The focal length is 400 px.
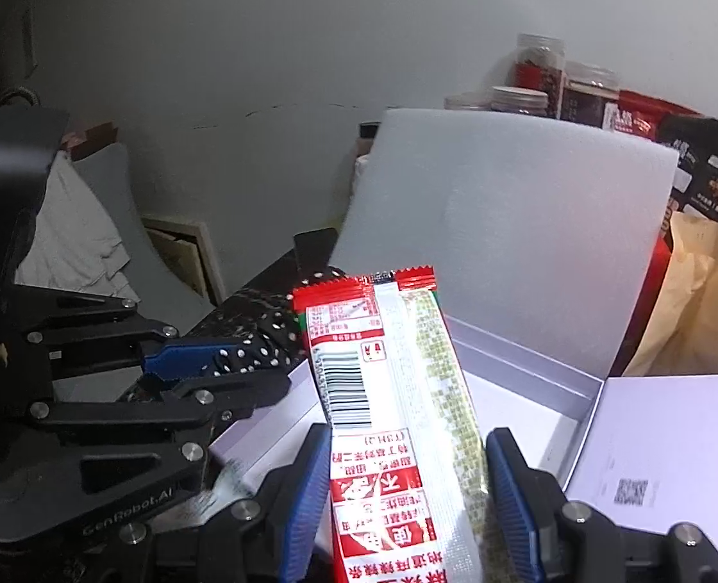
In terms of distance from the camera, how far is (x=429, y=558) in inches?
3.54

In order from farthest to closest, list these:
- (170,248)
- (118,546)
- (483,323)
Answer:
(170,248), (483,323), (118,546)

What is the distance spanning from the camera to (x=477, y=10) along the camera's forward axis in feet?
1.34

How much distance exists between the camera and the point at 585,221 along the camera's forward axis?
0.27m

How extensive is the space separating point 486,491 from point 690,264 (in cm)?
26.2

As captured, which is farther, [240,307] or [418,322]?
[240,307]

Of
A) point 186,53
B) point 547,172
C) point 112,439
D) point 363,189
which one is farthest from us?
point 186,53

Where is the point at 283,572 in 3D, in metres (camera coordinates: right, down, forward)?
(-0.017, 0.054, 0.062)

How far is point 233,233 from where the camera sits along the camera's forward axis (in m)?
0.91

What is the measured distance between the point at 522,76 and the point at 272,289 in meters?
0.42

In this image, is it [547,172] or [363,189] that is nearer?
[547,172]

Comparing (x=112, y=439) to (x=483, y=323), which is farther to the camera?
(x=483, y=323)

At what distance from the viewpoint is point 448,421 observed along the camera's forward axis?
116 millimetres

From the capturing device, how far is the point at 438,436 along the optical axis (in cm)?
11.3

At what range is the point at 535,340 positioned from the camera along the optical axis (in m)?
0.32

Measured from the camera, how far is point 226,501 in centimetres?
21.1

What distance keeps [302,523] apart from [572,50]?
1.764 ft

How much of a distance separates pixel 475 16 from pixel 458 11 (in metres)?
0.03

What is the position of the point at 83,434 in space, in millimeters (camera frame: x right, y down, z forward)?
(-77, 36, 83)

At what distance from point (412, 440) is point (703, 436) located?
0.675 feet

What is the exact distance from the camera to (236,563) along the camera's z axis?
59mm

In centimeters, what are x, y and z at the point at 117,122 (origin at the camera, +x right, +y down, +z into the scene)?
(-74.2, -52.1, 95.5)

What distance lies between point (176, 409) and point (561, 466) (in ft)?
0.94
